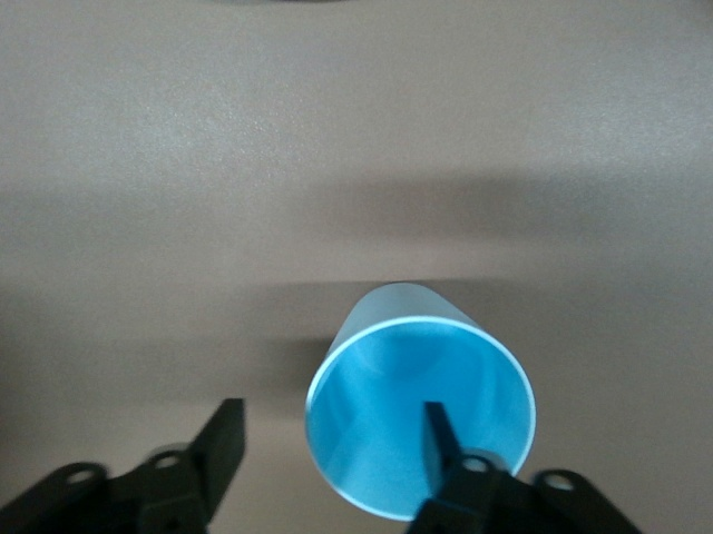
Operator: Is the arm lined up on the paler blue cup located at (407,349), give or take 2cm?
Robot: no
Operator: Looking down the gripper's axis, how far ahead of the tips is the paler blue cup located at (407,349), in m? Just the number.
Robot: 0.062
